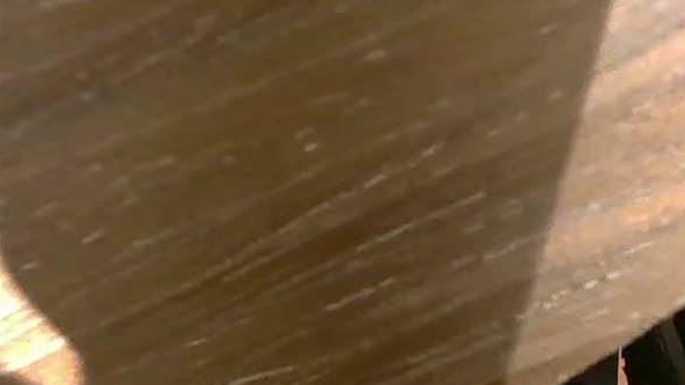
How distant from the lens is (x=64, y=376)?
57 mm

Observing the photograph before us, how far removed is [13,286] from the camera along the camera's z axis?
5.5 cm

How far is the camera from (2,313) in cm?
5.5

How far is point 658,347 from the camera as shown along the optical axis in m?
0.073

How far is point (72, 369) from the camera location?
5.7 centimetres
